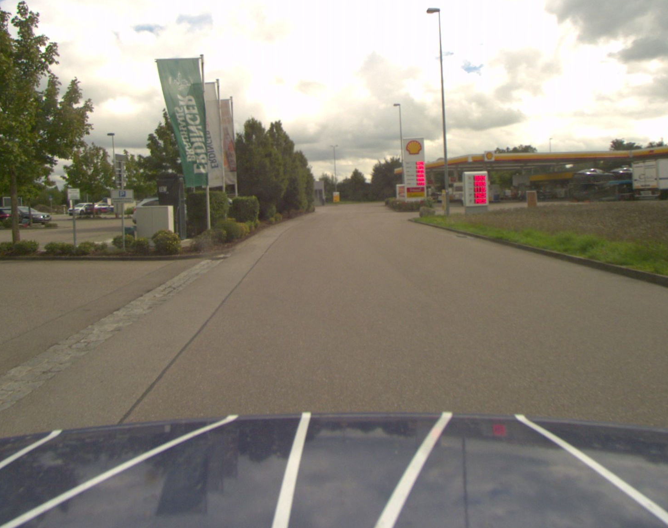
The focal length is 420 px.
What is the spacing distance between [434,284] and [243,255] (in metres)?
6.50

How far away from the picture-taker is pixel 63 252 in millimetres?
11123

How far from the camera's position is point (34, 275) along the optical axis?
9554mm

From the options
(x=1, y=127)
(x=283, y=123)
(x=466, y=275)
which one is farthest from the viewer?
(x=283, y=123)

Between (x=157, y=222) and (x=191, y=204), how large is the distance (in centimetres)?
282

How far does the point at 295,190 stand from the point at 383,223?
318 inches

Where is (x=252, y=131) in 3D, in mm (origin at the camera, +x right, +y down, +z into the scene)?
(-4771, -7596, 22884)

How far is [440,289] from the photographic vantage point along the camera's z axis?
7.62 meters

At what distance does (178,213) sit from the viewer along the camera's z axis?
14102 millimetres

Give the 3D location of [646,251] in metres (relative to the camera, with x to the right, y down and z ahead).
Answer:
(6.09, -0.30, 8.66)

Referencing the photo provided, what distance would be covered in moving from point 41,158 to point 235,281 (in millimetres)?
8938

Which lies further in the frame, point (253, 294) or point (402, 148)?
point (402, 148)

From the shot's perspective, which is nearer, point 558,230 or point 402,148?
point 558,230

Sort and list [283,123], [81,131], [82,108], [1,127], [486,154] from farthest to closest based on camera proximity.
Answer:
[486,154]
[283,123]
[82,108]
[81,131]
[1,127]

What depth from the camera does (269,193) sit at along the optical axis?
901 inches

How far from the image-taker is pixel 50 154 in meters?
12.2

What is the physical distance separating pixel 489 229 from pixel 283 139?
18.3 m

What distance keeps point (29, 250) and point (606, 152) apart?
59.1m

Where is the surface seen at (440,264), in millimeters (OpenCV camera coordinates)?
(2488, -41, 10223)

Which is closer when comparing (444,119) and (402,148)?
(444,119)

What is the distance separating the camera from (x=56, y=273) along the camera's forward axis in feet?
32.1

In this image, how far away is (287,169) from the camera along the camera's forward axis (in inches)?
1120

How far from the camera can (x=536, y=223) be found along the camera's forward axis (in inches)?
565
